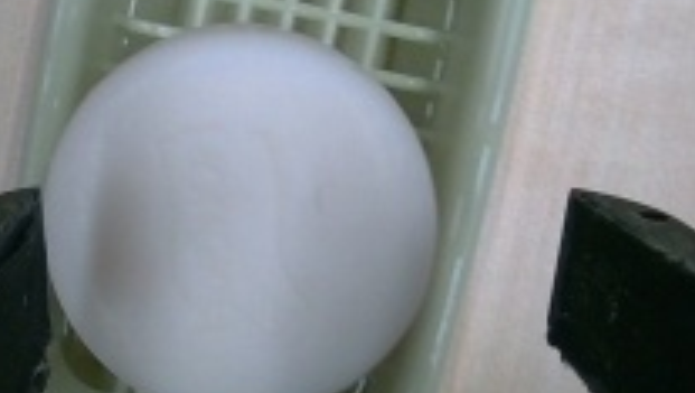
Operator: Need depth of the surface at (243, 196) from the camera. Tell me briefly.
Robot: Estimated at 11.2 centimetres.
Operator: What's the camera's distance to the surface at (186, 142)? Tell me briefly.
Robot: 11.1 centimetres from the camera.
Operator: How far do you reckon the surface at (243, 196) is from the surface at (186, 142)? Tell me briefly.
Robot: Around 1.2 centimetres, point to point.
